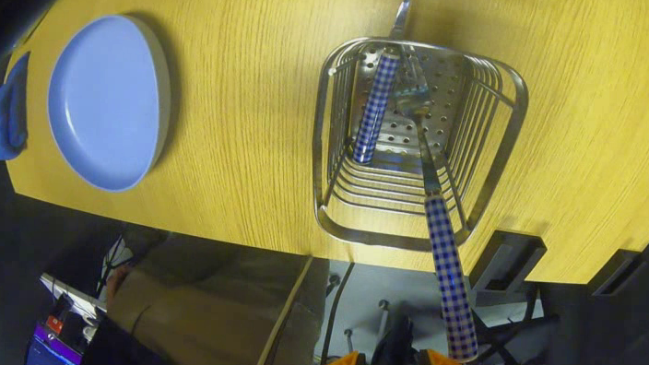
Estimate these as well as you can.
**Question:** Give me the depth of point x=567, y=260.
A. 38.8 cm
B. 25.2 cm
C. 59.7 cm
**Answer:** B.

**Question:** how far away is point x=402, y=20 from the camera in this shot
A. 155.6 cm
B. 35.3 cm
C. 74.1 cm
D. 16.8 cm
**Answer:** D.

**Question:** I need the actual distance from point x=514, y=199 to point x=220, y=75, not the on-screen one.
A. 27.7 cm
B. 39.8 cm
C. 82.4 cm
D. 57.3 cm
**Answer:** A.

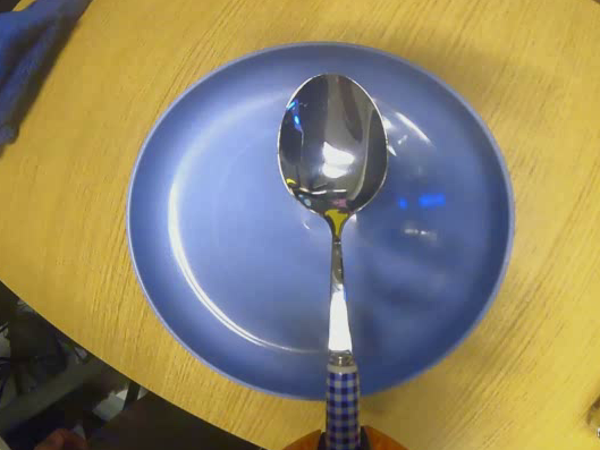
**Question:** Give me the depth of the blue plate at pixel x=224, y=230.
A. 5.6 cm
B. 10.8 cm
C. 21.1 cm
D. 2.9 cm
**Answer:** C.

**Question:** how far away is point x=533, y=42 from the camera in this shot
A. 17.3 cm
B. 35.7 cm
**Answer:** A.

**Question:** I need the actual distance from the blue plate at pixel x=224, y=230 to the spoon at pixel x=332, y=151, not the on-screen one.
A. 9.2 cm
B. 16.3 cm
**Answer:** A.

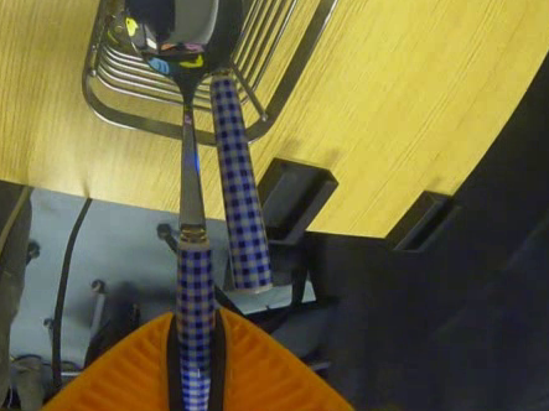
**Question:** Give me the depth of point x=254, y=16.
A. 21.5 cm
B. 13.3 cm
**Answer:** A.

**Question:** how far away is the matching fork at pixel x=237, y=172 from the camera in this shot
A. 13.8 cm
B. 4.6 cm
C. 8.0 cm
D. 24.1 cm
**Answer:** A.

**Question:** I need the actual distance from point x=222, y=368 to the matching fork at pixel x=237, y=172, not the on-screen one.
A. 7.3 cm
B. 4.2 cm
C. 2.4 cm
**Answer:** A.

